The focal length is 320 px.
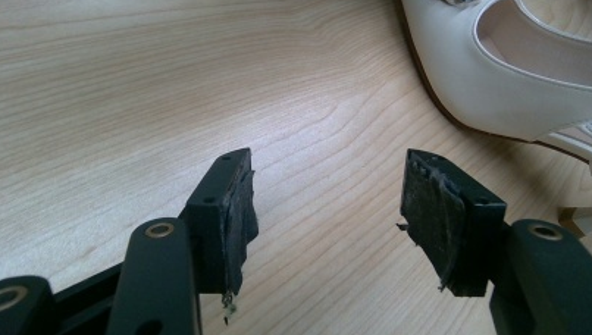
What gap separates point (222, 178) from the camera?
83mm

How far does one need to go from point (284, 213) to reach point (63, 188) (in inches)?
3.31

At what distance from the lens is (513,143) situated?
0.213 meters

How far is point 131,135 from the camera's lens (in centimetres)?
13.0

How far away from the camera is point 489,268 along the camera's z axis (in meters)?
0.075

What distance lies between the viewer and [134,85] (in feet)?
0.454

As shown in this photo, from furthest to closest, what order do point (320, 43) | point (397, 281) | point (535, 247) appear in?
point (320, 43), point (397, 281), point (535, 247)

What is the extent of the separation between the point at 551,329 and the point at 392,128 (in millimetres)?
140

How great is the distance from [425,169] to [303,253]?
68mm

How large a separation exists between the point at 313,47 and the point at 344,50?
0.020 m

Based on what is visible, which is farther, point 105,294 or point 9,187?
point 9,187

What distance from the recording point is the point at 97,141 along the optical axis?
0.411 feet

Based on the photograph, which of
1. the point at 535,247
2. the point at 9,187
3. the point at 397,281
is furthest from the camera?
the point at 397,281

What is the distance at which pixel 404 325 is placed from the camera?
140 millimetres

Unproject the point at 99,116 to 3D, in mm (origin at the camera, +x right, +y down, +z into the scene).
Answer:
(-80, -21, 129)

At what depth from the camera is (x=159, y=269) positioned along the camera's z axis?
0.192 feet

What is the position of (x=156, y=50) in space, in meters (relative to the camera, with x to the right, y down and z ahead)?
(-0.065, -0.054, 0.148)

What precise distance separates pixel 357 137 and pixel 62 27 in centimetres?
14.5

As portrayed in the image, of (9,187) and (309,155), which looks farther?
(309,155)

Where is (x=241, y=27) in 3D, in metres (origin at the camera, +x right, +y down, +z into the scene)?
(-0.029, -0.075, 0.170)

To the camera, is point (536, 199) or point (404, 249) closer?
point (404, 249)

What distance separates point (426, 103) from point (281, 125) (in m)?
0.099

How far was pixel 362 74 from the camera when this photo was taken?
18.8 cm
